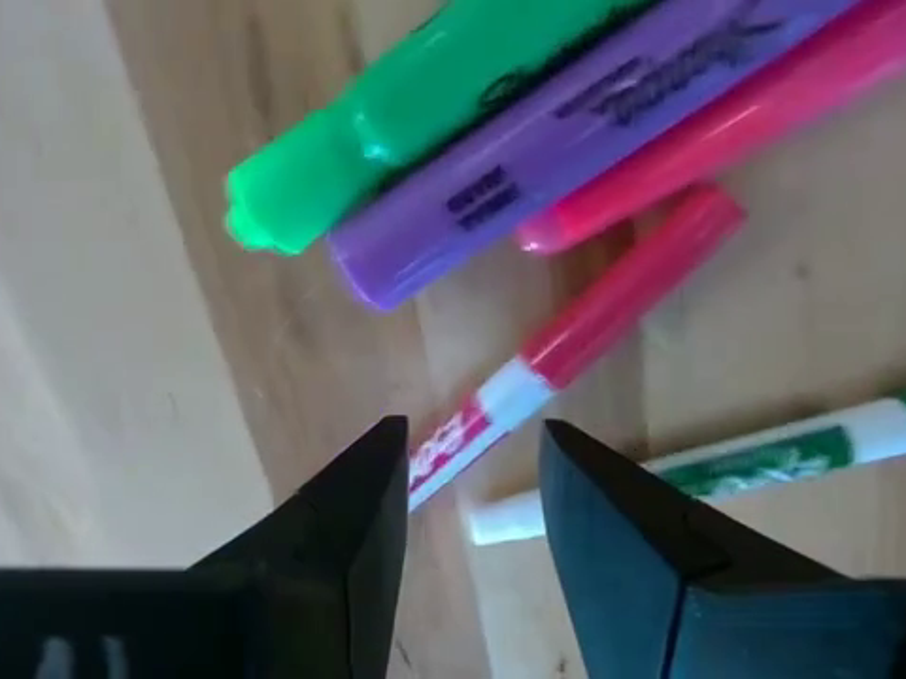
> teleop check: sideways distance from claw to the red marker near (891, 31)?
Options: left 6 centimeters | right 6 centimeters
right 6 centimeters
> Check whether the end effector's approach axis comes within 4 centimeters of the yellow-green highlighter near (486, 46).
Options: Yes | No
No
